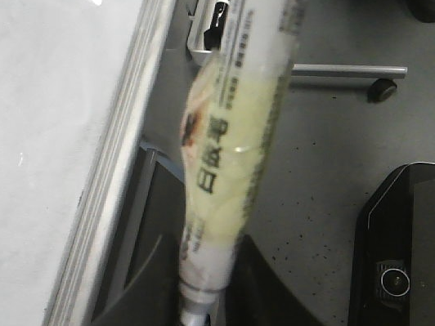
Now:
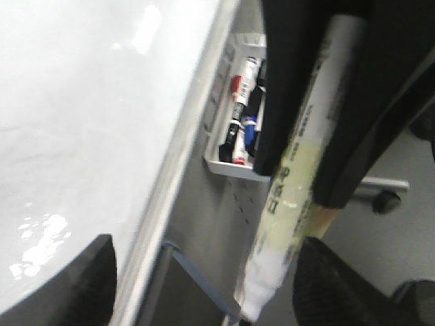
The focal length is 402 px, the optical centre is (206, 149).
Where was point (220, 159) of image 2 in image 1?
[206, 47]
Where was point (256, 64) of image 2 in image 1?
out of view
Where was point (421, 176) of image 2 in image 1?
[419, 60]
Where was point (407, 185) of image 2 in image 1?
[405, 70]
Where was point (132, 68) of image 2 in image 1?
out of view
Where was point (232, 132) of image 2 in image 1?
[220, 13]
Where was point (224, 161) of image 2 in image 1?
[211, 49]
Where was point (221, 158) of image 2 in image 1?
[208, 45]
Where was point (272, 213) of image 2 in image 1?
moved
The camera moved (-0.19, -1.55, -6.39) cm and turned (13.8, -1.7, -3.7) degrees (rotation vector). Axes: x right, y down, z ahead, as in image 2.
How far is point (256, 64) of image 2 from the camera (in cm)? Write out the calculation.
Match in image 1: out of view, so can't triangulate
Estimated depth ≈ 55.6 cm
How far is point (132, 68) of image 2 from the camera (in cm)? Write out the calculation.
Match in image 1: out of view, so can't triangulate
Estimated depth ≈ 31.9 cm
